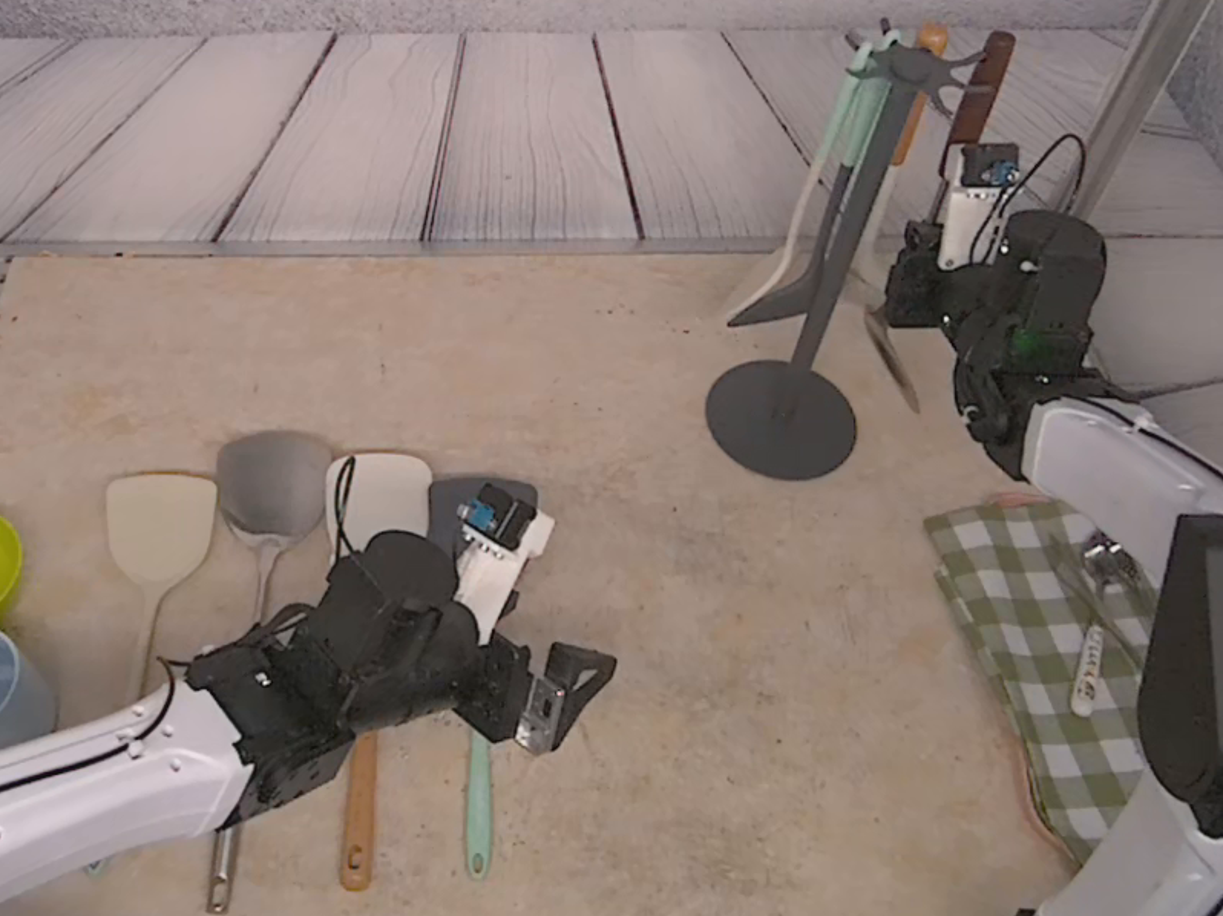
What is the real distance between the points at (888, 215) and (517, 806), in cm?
54.7
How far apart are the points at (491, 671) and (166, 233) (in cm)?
72.2
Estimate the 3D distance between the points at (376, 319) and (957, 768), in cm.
64.3
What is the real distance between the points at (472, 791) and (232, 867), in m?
0.18
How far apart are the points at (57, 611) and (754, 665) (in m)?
0.58
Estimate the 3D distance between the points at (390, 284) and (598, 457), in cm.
29.7
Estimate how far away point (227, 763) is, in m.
0.56
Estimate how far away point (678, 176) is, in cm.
121.1
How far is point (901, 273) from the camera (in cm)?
85.2
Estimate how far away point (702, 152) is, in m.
1.18
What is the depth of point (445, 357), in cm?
114.5
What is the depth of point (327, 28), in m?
1.08
